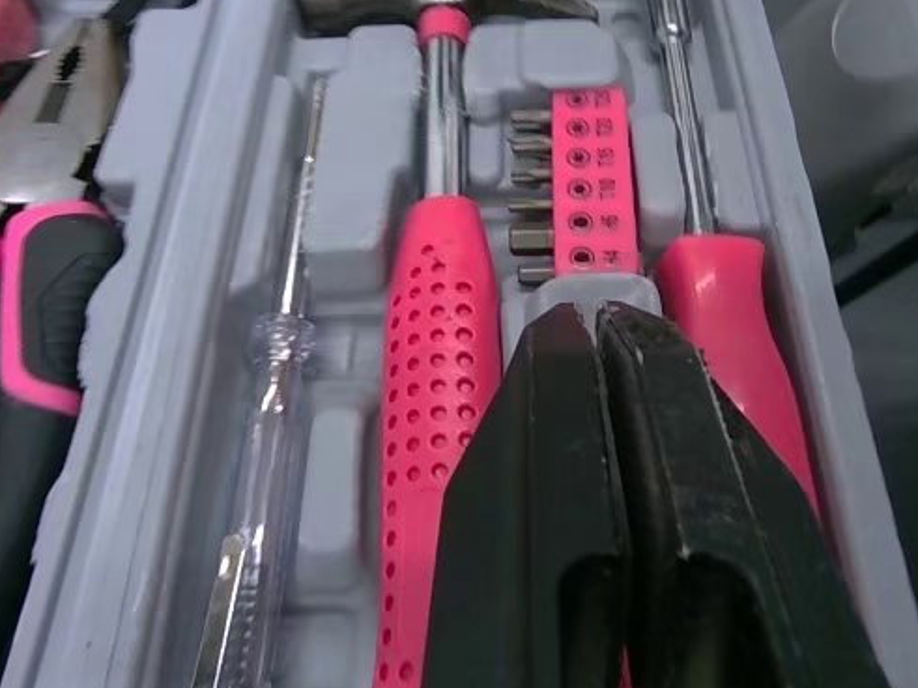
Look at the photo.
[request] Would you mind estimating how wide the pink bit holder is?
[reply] 0.016 m.
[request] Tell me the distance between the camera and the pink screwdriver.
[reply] 0.129 m.
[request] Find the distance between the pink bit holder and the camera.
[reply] 0.151 m.
